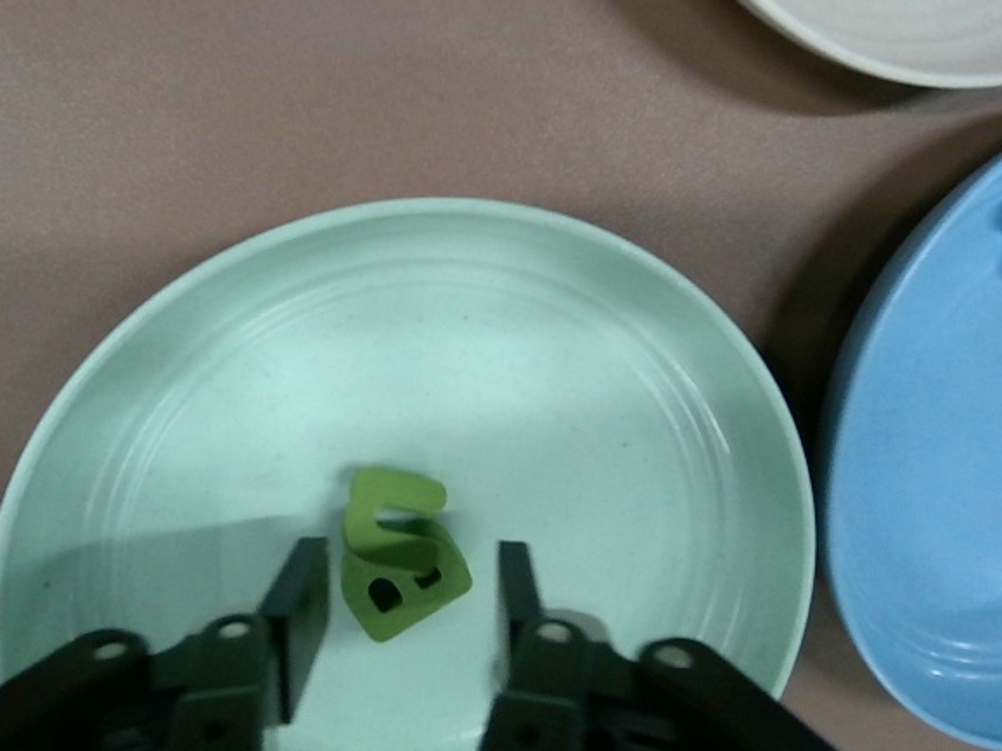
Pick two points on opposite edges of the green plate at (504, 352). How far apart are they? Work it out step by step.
Real size ≈ 18.0 cm
Opposite edges: (14, 474), (805, 474)
Size in the image = 805 - 14 = 791 px
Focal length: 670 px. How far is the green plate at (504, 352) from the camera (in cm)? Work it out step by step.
Depth = focal length * real size / size in the image = 670 * 18.0 / 791 = 15.2 cm
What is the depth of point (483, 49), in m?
0.16
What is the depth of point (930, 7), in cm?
16.8
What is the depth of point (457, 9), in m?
0.16
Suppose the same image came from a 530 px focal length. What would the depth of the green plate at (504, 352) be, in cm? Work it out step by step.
Depth = focal length * real size / size in the image = 530 * 18.0 / 791 = 12.1 cm
